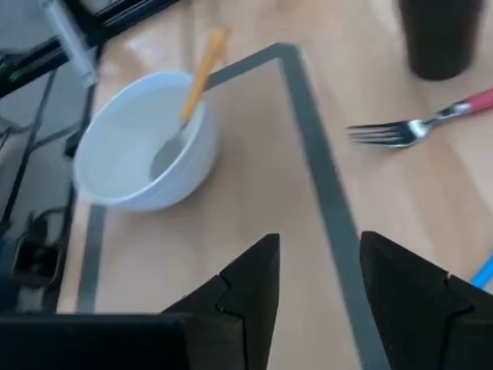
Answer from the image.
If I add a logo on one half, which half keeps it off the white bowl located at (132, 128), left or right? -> Right.
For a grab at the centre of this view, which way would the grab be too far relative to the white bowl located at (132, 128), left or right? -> Right.
